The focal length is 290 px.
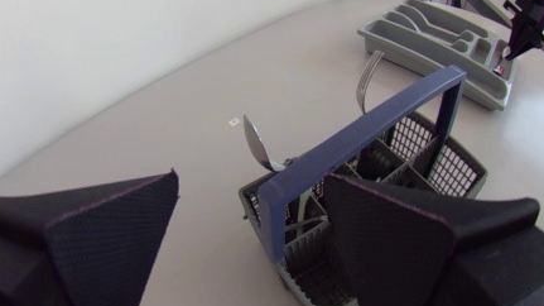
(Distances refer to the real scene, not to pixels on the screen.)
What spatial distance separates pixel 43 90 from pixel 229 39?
498mm

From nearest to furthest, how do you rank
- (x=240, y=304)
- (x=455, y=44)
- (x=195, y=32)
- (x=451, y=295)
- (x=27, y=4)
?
(x=451, y=295)
(x=240, y=304)
(x=27, y=4)
(x=455, y=44)
(x=195, y=32)

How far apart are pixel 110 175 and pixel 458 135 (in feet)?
2.02

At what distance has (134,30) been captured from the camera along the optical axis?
547 millimetres

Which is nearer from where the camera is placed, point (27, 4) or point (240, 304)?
point (240, 304)

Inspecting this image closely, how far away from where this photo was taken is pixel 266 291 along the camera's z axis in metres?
0.32

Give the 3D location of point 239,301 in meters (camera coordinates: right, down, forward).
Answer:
(-0.035, 0.181, 0.312)

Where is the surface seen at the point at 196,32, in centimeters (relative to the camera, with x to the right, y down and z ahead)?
(-18.8, -29.7, 64.7)

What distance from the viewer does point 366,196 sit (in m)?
0.08

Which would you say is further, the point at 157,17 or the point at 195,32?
the point at 195,32

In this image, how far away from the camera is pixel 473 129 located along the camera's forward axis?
0.41 m

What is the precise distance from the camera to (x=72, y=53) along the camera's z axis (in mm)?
481

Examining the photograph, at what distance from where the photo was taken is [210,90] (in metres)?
0.59

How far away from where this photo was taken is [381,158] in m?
0.31

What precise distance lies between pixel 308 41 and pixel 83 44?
1.755 ft

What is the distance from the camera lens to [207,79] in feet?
2.02

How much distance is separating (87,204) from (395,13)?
73.5 cm
